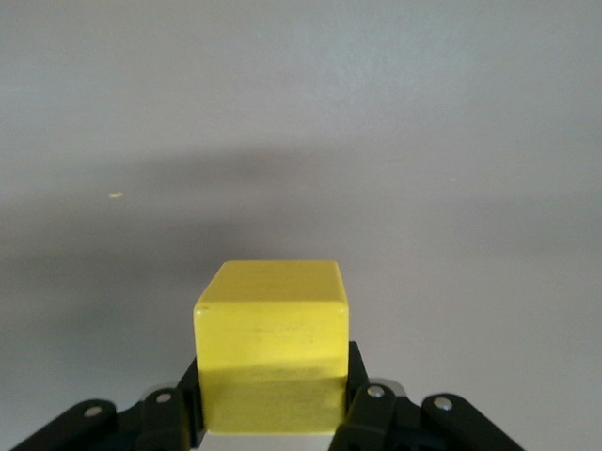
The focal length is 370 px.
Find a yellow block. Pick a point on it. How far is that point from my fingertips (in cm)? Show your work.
Where the fingertips would meet: pixel (279, 359), depth ≈ 16.4 cm
Yellow block: pixel (273, 318), depth ≈ 11.4 cm
Forward = object depth - fingertip depth = 11.4 - 16.4 = -5.0 cm
Right of the fingertips ≈ 0.1 cm
Down from the fingertips ≈ -3.1 cm
Straight-line distance = √(forward² + right² + down²) = √((-5.0)² + 0.1² + (-3.1)²) = 5.9 cm
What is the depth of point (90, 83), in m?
0.30
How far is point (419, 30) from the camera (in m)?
0.29
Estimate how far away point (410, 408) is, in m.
0.11
